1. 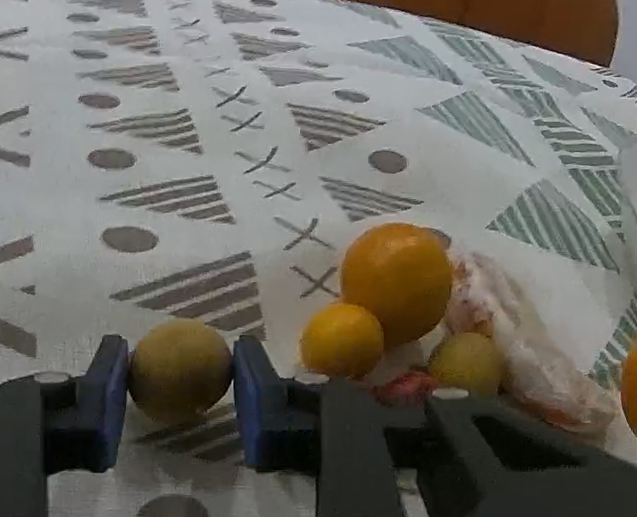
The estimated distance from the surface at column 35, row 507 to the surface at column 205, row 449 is 10 centimetres.
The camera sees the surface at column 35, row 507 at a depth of 6 centimetres.
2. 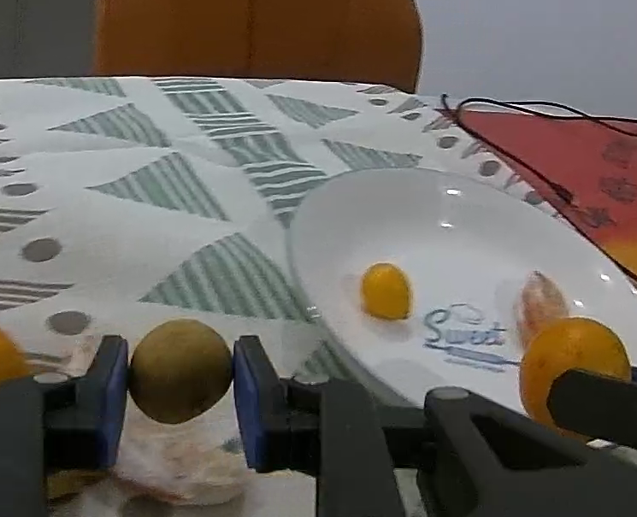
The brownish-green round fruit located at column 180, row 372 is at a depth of 14 centimetres.
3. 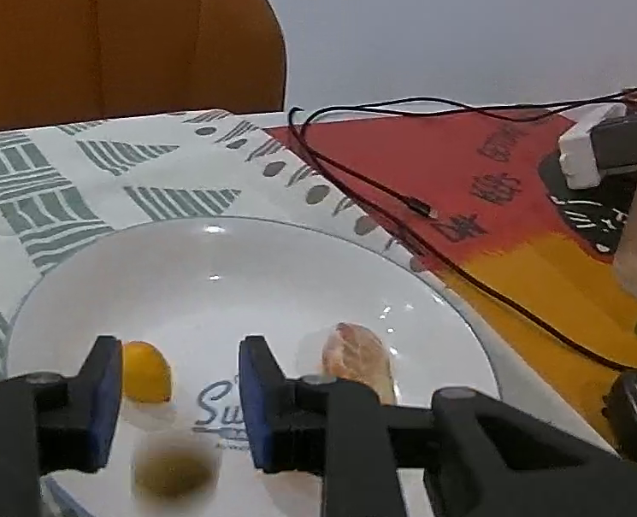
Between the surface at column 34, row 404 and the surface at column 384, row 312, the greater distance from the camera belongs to the surface at column 384, row 312.
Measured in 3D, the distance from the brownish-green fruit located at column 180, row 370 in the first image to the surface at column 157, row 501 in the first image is 4 centimetres.
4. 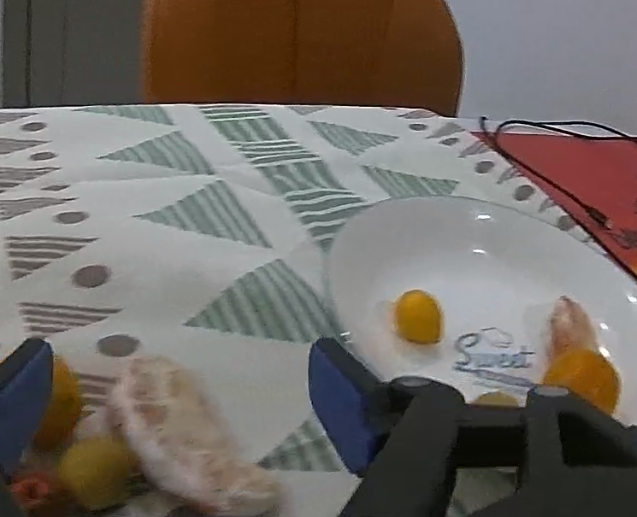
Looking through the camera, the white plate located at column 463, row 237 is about 38 centimetres away.
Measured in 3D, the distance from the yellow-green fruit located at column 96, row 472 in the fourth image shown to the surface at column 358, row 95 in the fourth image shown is 75 centimetres.
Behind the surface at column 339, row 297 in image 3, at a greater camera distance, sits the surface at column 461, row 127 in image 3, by 33 centimetres.
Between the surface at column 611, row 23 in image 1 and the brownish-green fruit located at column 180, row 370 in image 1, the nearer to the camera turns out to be the brownish-green fruit located at column 180, row 370 in image 1.
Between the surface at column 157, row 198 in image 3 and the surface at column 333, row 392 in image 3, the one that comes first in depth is the surface at column 333, row 392 in image 3.
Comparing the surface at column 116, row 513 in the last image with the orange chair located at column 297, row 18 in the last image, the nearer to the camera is the surface at column 116, row 513 in the last image.
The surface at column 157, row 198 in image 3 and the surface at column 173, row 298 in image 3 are 12 centimetres apart.
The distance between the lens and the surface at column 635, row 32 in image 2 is 86 centimetres.
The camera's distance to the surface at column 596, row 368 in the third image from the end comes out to 20 centimetres.
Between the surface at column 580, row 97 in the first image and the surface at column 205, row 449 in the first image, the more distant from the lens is the surface at column 580, row 97 in the first image.
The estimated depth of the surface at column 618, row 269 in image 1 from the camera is 30 centimetres.
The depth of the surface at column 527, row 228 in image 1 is 29 centimetres.
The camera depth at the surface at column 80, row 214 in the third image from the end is 31 centimetres.
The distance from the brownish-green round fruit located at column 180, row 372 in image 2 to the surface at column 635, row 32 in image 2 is 97 centimetres.
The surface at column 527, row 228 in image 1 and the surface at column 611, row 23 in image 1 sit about 67 centimetres from each other.
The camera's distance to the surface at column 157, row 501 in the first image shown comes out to 15 centimetres.
